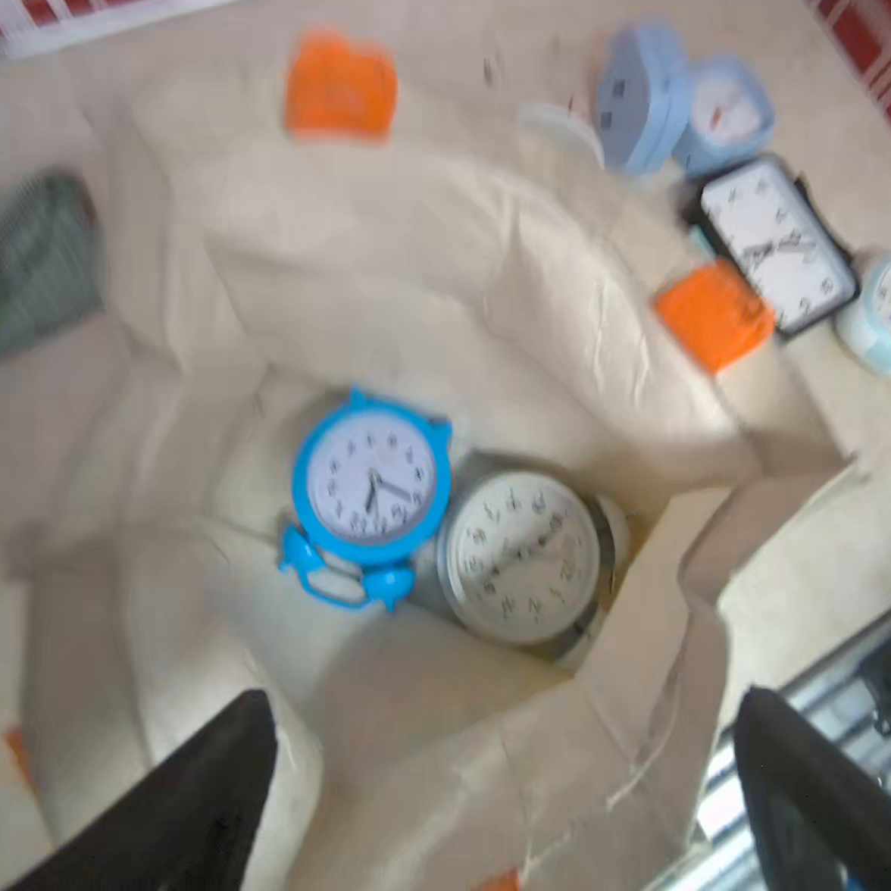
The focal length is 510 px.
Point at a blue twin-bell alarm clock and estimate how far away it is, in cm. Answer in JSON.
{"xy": [370, 472], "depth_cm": 35.6}
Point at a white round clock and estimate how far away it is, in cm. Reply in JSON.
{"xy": [517, 558], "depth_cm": 34.6}
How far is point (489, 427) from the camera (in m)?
0.369
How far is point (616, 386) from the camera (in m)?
0.242
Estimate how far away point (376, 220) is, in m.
0.235
